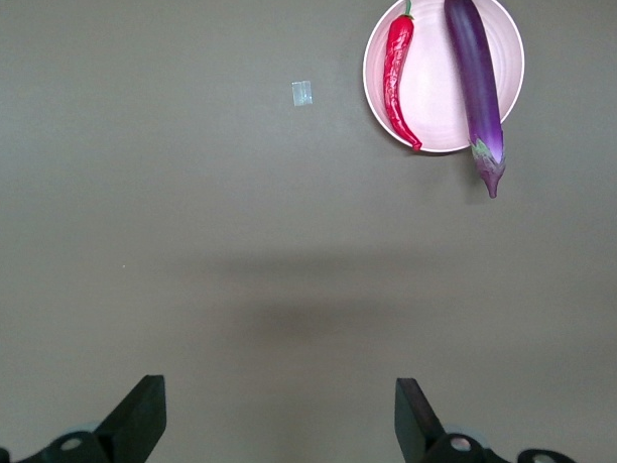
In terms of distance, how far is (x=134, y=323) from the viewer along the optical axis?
0.57 meters

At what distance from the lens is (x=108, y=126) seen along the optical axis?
528 mm

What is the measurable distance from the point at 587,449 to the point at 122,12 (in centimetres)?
89.6

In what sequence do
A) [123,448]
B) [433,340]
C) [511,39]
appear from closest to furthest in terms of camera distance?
[123,448]
[511,39]
[433,340]

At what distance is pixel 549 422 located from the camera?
22.41 inches

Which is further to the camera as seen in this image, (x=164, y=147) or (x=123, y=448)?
(x=164, y=147)

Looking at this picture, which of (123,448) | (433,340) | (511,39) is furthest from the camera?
(433,340)

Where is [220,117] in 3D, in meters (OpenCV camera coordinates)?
(-0.117, -0.152, 0.521)

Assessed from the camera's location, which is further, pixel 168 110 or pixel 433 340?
pixel 433 340

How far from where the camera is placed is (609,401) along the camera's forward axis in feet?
1.84

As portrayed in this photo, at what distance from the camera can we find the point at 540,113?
1.665 feet

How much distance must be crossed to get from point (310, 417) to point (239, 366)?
0.13m

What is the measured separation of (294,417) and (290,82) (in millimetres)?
479

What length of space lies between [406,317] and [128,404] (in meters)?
0.48

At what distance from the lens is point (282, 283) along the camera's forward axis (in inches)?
21.74

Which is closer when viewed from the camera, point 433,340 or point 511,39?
point 511,39

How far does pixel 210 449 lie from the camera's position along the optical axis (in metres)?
0.59

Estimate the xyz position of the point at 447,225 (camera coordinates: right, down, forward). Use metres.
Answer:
(0.189, -0.008, 0.532)

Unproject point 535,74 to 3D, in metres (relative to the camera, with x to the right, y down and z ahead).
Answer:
(0.292, -0.202, 0.501)

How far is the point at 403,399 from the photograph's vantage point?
13.5 centimetres

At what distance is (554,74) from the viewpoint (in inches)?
19.70

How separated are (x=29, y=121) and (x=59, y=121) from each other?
0.140ft

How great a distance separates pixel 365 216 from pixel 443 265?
12.9 centimetres
